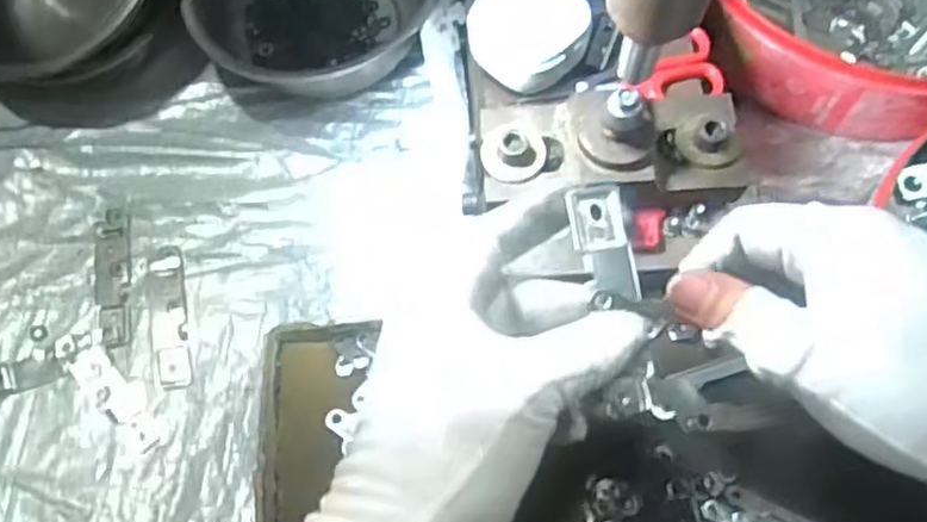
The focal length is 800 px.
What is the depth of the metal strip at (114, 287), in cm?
48.5
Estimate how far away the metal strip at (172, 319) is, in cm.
48.0
